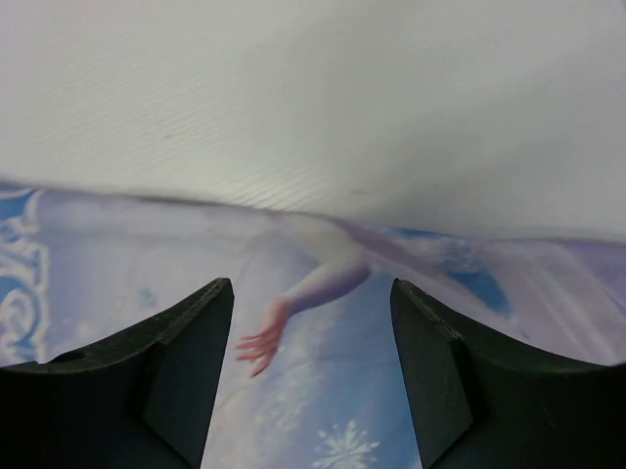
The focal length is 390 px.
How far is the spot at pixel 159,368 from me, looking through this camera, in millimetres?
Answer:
Around 82 millimetres.
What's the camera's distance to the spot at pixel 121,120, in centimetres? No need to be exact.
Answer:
Around 23 centimetres.
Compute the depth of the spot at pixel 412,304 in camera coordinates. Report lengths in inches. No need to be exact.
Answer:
Around 5 inches.
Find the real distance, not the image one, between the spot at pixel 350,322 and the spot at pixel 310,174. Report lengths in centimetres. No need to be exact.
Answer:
Around 9 centimetres.
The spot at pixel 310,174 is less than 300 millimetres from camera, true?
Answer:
Yes.
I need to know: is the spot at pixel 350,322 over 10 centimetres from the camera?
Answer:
Yes.
